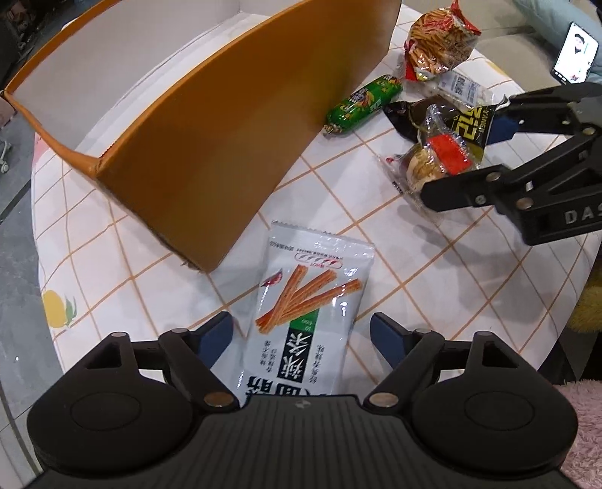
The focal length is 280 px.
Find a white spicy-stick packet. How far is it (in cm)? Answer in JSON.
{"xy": [312, 286], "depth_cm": 15.6}
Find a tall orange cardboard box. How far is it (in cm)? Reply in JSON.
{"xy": [187, 107], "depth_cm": 7.5}
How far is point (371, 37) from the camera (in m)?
0.169
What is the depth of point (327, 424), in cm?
5.3
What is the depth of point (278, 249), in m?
0.167
